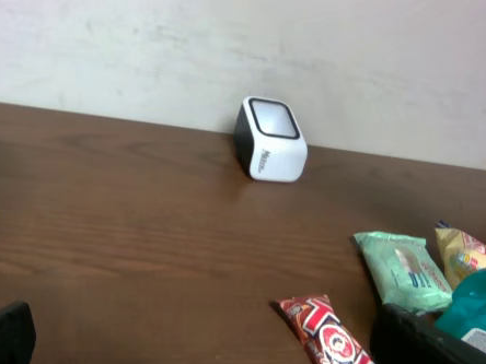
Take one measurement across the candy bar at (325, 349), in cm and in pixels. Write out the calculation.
True size ≈ 3.6 cm
Edges: (312, 359), (349, 333)
Size in pixels = √((349 - 312)² + (359 - 333)²) = 45 px
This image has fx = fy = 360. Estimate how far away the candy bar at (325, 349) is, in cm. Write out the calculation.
Distance = focal length · true size / size in pixels = 360 · 3.6 / 45 = 28.8 cm
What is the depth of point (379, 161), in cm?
70.1
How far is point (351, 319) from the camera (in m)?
0.335
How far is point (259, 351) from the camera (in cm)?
28.4
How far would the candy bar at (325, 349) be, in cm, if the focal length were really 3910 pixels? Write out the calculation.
Distance = focal length · true size / size in pixels = 3910 · 3.6 / 45 = 312.8 cm
